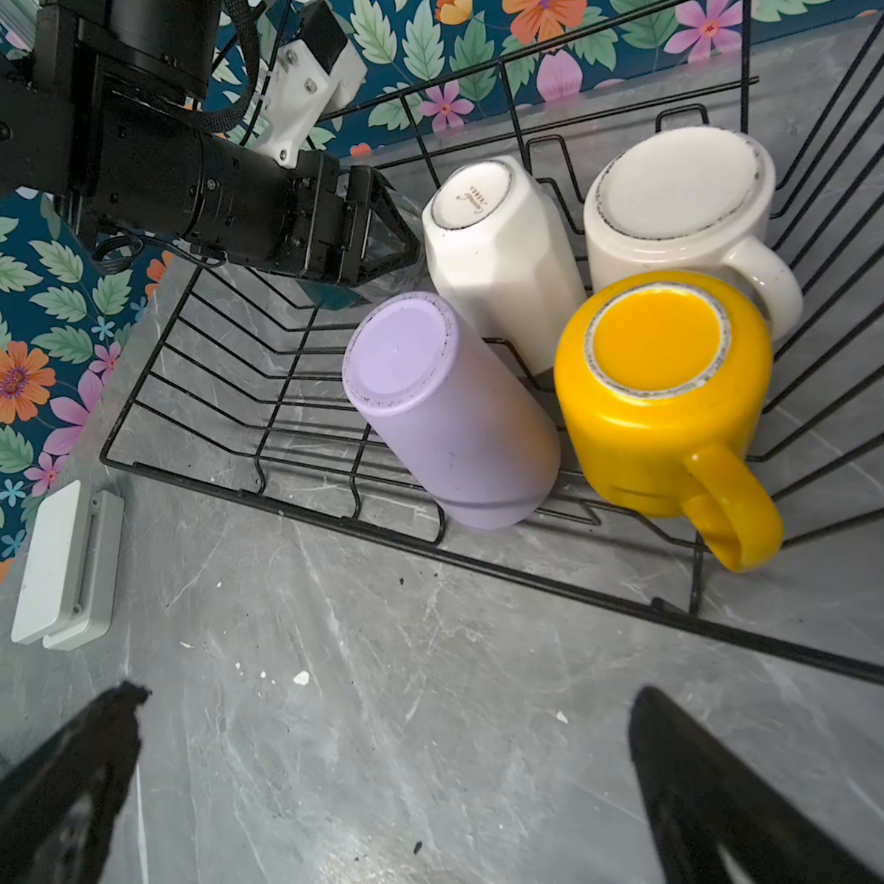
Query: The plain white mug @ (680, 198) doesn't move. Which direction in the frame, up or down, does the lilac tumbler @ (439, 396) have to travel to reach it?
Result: up
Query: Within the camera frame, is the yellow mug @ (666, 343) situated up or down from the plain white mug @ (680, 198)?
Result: down
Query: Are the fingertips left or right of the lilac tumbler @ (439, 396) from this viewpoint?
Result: left
